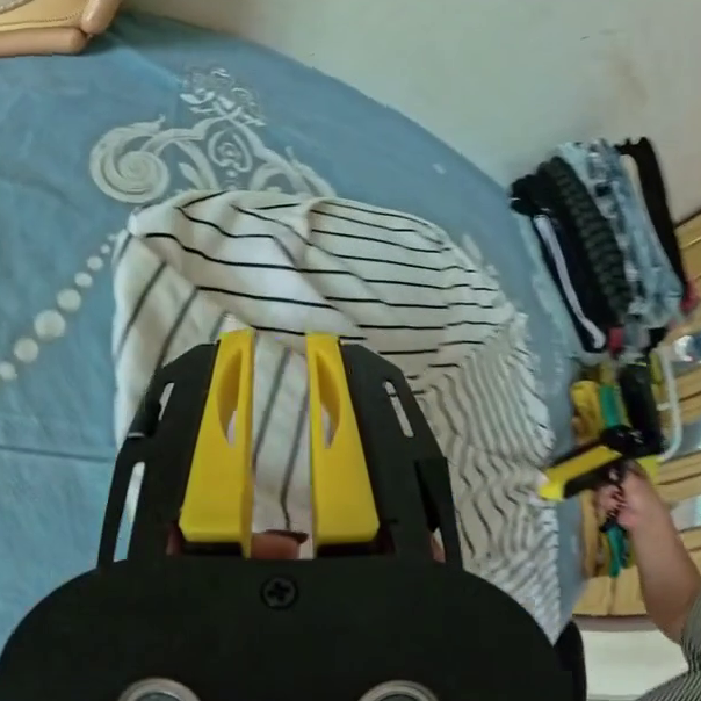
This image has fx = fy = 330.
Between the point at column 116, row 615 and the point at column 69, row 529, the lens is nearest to the point at column 116, row 615.
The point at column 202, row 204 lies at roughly 22 centimeters from the camera.
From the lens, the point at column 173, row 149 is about 23 centimeters away.
